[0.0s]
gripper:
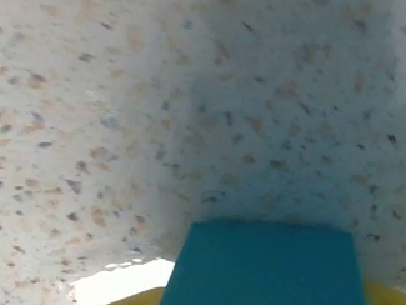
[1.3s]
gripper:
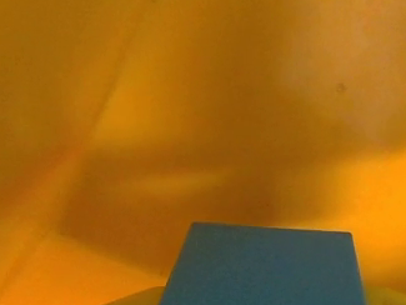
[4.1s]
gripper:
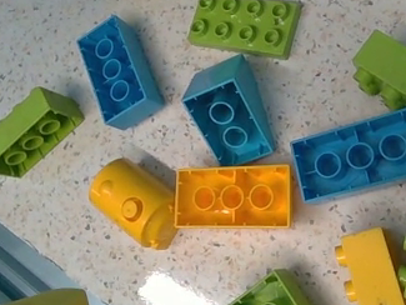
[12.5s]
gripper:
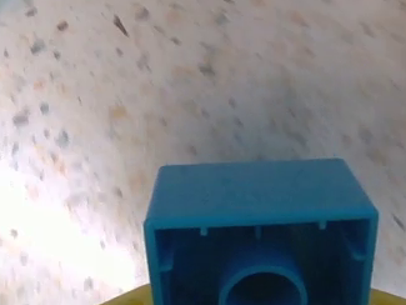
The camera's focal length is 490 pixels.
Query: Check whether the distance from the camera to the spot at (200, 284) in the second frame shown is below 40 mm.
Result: No.
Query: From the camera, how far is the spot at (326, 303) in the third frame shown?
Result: Somewhere near 244 mm.
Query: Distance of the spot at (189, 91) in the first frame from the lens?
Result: It's roughly 94 mm from the lens.
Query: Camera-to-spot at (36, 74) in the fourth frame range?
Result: 110 mm.
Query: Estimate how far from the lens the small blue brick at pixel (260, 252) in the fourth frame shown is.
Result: 72 mm, roughly.
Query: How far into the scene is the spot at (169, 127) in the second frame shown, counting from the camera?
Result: Close to 113 mm.
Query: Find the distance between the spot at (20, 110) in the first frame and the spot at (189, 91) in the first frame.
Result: Around 35 mm, point to point.
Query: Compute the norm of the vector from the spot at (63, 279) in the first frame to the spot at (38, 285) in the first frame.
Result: About 7 mm.
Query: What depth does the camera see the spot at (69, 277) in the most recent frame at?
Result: I'd estimate 125 mm.
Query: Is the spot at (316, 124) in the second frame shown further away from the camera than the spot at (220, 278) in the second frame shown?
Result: Yes.
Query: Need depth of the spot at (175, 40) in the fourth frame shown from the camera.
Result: Estimated at 109 mm.
